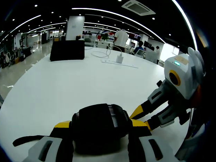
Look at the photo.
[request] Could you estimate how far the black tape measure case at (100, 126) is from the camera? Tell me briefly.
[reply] About 6.3 cm from the camera.
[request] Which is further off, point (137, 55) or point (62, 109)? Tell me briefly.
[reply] Point (137, 55) is deeper.
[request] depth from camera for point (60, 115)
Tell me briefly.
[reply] 12.8 cm or so.
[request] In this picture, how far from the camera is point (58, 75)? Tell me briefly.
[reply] Its depth is about 24.7 cm.
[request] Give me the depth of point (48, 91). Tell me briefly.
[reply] It's 16.9 cm away.
